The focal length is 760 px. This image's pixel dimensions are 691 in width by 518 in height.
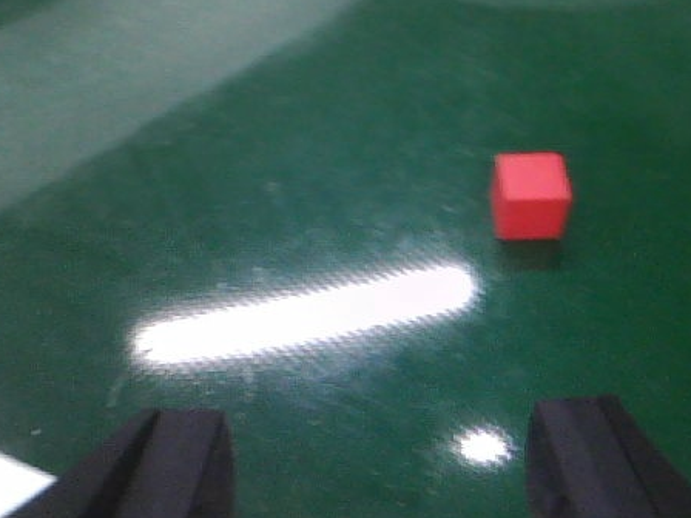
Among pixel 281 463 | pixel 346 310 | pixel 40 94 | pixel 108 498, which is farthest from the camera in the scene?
pixel 40 94

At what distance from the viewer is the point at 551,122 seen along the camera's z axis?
1.572 ft

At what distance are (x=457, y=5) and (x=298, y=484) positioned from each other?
38.0 cm

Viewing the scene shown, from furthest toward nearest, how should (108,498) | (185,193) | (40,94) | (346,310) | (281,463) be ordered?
1. (40,94)
2. (185,193)
3. (346,310)
4. (281,463)
5. (108,498)

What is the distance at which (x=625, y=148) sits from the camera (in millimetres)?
460

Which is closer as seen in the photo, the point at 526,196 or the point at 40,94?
the point at 526,196

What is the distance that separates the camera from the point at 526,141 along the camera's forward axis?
470mm

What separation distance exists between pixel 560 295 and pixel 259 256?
0.164 m

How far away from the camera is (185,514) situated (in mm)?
94

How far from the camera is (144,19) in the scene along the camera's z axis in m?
0.577

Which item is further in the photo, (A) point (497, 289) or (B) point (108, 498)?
(A) point (497, 289)

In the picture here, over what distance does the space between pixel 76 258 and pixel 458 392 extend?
0.736 ft

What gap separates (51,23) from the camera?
0.578 meters

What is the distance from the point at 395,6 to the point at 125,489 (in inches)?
20.59

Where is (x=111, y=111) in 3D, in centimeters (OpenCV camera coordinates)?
(-15.3, -9.7, 51.2)

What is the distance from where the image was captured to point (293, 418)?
0.363 m

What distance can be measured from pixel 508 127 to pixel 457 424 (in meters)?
0.209

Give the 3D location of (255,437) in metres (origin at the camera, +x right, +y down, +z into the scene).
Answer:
(-0.042, 0.083, 0.359)

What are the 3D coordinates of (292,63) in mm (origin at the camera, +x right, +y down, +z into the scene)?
(-37, -136, 533)

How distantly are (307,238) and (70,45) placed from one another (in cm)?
25.9

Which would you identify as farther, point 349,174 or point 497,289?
point 349,174

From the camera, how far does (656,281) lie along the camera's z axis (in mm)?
397

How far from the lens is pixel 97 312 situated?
0.410 meters
